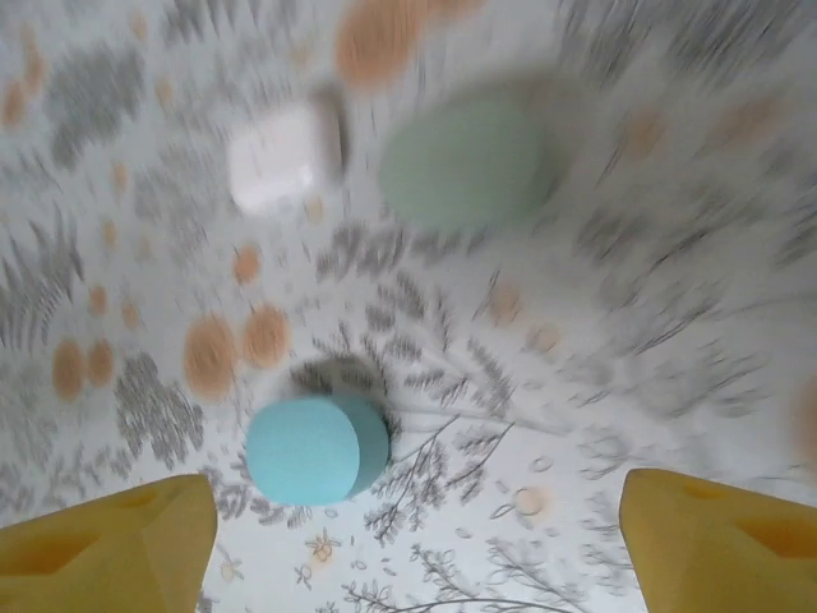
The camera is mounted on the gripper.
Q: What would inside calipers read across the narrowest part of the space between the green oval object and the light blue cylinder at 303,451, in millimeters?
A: 69 mm
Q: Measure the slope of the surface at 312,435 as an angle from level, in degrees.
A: 1 deg
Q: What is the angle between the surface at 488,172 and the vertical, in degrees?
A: 85 deg
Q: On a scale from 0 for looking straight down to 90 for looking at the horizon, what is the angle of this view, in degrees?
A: 32 deg
